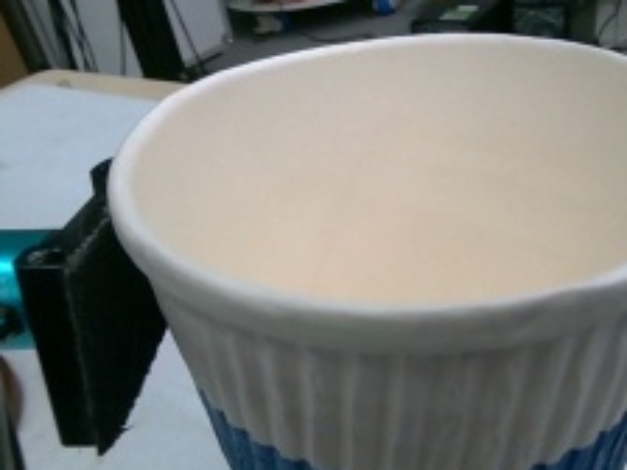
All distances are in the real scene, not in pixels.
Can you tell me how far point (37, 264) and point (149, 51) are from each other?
1.43 m

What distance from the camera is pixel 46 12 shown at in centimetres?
191.0

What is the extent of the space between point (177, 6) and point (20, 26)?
548mm

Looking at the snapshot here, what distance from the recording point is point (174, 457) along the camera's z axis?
227 millimetres

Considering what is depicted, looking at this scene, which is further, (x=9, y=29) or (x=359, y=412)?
(x=9, y=29)

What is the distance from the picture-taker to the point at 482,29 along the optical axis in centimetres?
148.5

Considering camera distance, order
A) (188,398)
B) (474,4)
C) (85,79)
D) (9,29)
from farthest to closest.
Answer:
1. (9,29)
2. (474,4)
3. (85,79)
4. (188,398)

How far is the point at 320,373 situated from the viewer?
5.6 cm

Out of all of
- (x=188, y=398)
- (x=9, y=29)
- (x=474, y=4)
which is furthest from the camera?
(x=9, y=29)

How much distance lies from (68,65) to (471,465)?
1353 mm

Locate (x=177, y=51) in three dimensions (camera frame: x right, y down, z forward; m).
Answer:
(-0.317, -0.432, 1.437)

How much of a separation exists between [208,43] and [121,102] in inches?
76.53

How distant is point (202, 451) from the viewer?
226 mm

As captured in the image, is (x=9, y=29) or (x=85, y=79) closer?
(x=85, y=79)

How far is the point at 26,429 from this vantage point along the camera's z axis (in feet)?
0.83

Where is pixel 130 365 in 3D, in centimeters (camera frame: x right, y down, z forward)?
(-2.6, 1.9, 9.1)

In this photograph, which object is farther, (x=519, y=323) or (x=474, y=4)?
(x=474, y=4)

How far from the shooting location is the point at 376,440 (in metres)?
0.06

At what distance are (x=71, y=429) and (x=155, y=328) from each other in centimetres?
1.9

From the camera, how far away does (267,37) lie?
111.02 inches

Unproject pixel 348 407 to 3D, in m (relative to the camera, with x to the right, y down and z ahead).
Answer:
(0.003, 0.016, 0.058)

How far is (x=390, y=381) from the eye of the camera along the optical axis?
0.06 meters

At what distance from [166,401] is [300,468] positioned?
0.20m
